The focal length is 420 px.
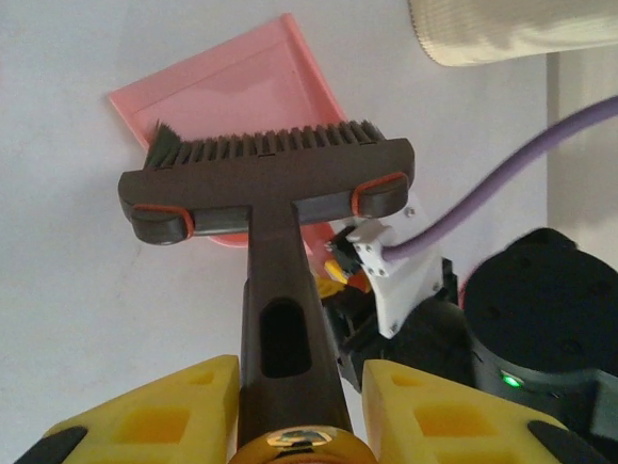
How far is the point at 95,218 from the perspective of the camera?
248 millimetres

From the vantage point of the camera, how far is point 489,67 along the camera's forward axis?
1.563 feet

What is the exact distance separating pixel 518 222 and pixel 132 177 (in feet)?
1.645

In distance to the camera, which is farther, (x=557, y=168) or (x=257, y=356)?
(x=557, y=168)

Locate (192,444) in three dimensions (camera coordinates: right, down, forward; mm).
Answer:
(-17, 31, 62)

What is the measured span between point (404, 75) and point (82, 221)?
0.305 metres

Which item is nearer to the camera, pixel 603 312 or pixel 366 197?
pixel 603 312

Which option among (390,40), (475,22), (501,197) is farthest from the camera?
(501,197)

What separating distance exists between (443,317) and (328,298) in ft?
0.239

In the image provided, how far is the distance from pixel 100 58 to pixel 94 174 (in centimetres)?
6.8

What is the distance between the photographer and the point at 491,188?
17.4 centimetres

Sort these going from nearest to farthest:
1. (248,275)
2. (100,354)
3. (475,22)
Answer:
(248,275), (100,354), (475,22)

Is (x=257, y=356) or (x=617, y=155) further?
(x=617, y=155)

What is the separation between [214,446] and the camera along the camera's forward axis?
2.68 inches

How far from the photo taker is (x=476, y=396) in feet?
0.245

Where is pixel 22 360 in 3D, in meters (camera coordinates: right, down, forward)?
(-0.163, 0.073, 0.234)

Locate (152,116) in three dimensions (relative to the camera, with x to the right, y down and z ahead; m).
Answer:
(-0.099, -0.073, 0.261)

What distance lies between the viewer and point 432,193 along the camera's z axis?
43.7cm

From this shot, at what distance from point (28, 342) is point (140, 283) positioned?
6.8 centimetres

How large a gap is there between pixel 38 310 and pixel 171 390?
0.206 meters

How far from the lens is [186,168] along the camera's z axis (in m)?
0.206

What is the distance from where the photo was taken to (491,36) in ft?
1.151

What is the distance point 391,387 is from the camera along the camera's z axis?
0.260 ft
